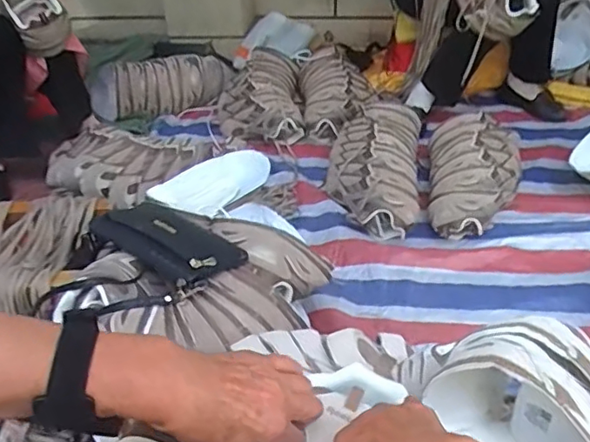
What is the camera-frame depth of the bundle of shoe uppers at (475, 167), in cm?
140.9
